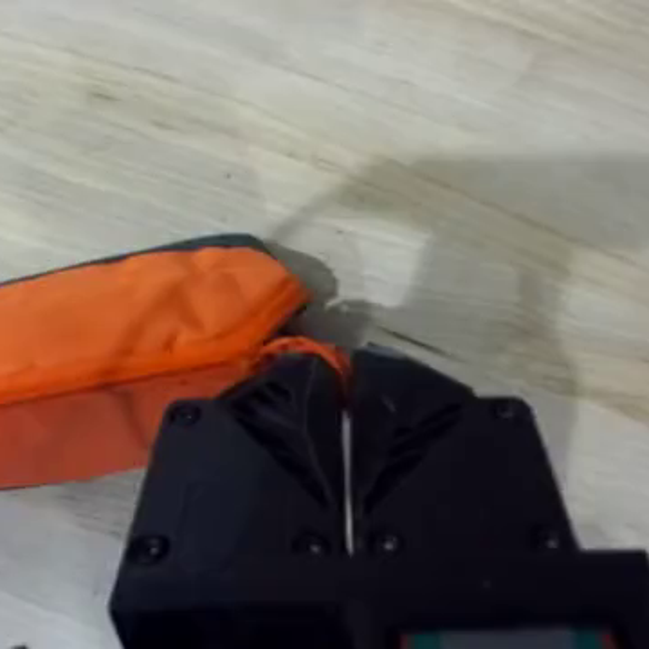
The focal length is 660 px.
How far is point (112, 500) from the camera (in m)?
0.307
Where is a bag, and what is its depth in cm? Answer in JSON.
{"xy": [31, 363], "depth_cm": 21.9}
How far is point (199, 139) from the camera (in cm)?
28.9
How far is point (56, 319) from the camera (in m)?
0.227
